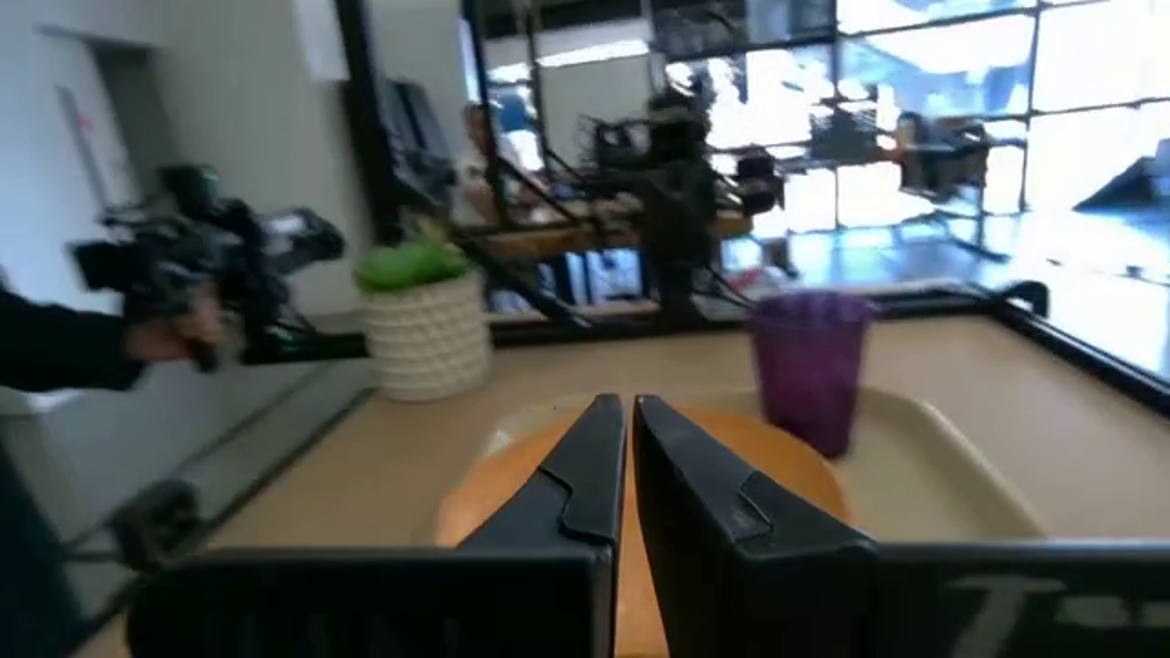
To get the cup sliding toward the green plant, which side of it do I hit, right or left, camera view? right
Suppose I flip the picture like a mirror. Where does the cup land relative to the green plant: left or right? left
